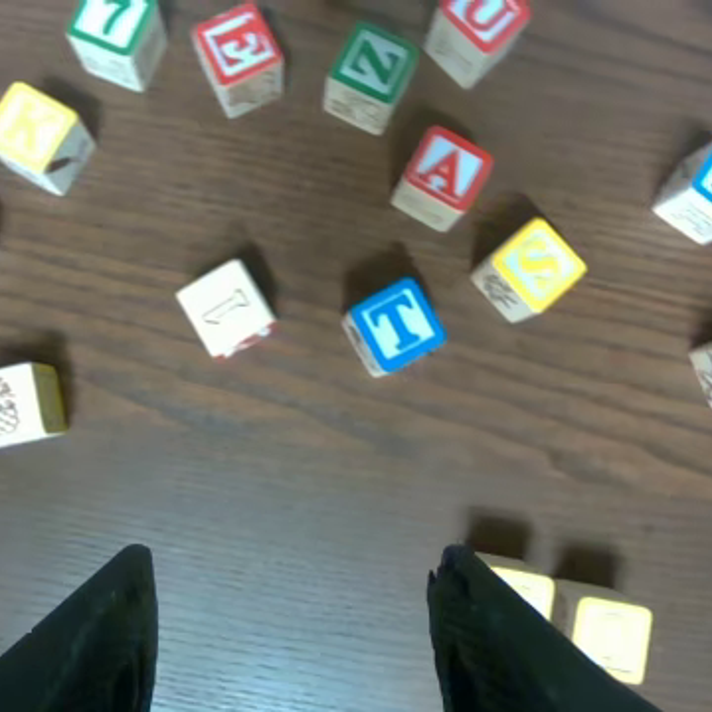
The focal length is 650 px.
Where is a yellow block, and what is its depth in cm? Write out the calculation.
Pixel: (32, 121)
Opposite edges: (9, 158), (46, 98)
Size in pixels = sqrt((46 - 9)^2 + (158 - 98)^2) = 70 px
Real size ≈ 3.0 cm
Depth = focal length * real size / size in pixels = 650 * 3.0 / 70 = 27.9 cm
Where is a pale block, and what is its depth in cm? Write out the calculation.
Pixel: (10, 402)
Opposite edges: (3, 369), (18, 443)
Size in pixels = sqrt((18 - 3)^2 + (443 - 369)^2) = 76 px
Real size ≈ 3.0 cm
Depth = focal length * real size / size in pixels = 650 * 3.0 / 76 = 25.7 cm
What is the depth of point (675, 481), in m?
0.290
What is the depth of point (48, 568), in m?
0.277
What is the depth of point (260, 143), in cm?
29.8
